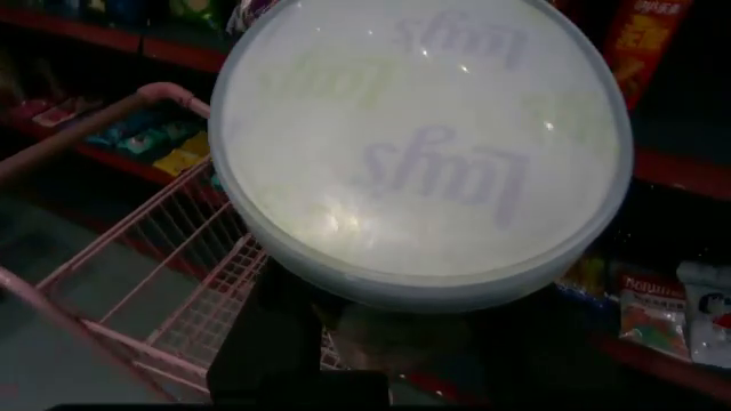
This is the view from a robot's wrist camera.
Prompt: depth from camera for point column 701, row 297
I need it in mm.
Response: 778 mm or so.

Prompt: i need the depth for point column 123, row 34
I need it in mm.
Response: Somewhere near 856 mm.

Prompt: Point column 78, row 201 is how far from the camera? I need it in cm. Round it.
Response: 167 cm from the camera.

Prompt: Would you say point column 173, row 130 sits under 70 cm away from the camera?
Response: No

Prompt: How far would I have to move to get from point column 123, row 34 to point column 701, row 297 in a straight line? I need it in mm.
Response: It comes to 1411 mm.

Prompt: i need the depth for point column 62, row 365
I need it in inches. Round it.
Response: About 47 in.

